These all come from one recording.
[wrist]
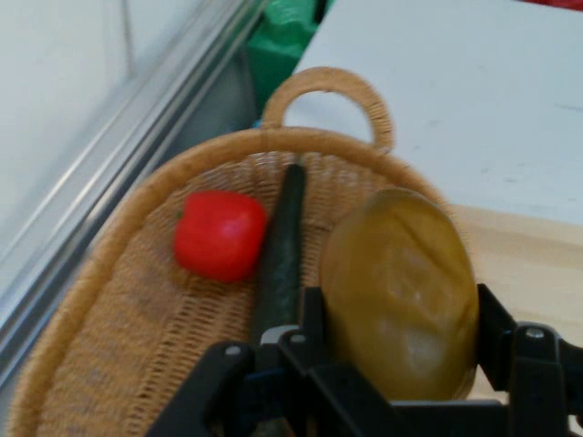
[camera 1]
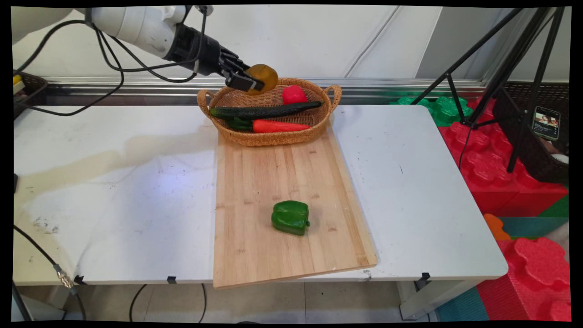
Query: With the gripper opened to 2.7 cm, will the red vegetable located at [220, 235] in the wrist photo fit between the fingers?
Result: Nope
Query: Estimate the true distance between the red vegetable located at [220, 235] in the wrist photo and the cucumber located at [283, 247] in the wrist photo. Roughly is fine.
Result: 5 cm
